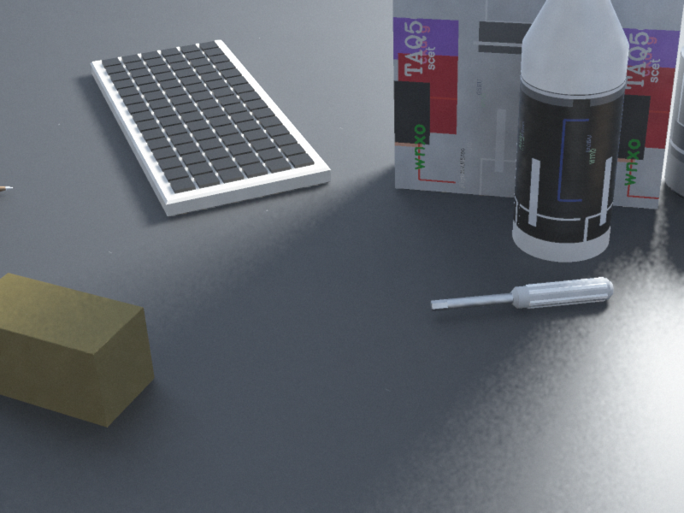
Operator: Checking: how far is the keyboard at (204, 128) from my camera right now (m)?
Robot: Around 0.936 m
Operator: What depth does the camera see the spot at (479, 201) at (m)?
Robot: Around 0.849 m
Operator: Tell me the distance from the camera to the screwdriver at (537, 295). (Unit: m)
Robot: Around 0.720 m
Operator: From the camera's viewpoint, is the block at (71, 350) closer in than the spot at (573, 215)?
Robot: Yes
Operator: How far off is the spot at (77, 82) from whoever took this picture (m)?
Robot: Around 1.070 m
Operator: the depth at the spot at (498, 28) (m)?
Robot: Around 0.784 m
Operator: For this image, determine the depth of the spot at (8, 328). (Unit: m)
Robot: Around 0.639 m
